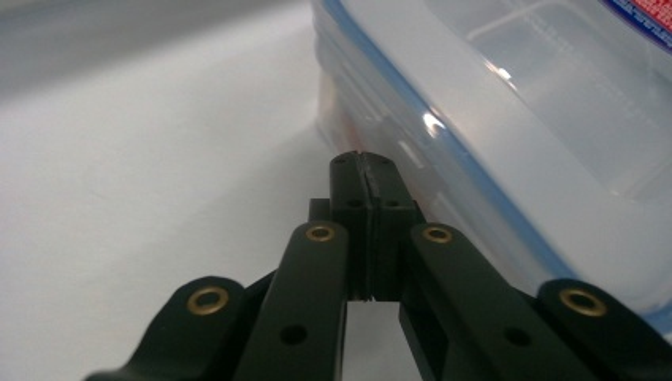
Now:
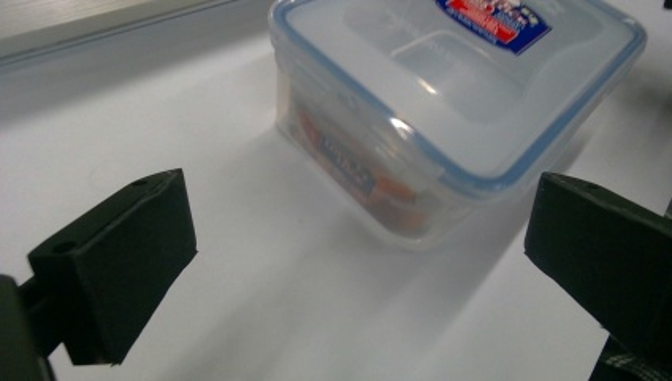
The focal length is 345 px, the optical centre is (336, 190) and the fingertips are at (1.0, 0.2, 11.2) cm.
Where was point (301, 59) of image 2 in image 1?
[353, 63]
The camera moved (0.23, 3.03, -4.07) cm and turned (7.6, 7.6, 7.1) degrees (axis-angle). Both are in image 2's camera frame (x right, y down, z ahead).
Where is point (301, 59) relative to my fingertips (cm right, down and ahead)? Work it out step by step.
Same point in image 1: (353, 63)
Lens distortion: small
Without the rotation = (353, 63) rotated by (-7.6, -7.6, -7.1) degrees = (295, 114)
Shift in y = 114 - 59 = 55 px
Pixels from centre = 114 - 190 = -76 px
Depth = (focal length * move down - pixels from centre * move ahead) / shift = (345 * 3.03 - (-76) * (-4.07)) / 55 = (1045.35 - 309.32) / 55 = 736.03 / 55 = 13.4 cm
Right of the camera = (x - centre x) * depth / focal length = (301 - 336) * 13.4 / 345 = -1.4 cm
Down from the camera = (y - centre y) * depth / focal length = (59 - 190) * 13.4 / 345 = -5.1 cm
Offset = (right, down, depth) - fingertips = (-1.4, -5.1, 13.4) - (1.0, 0.2, 11.2) = (-2.4, -5.3, 2.2) cm
Is that point where the fingertips would close? no
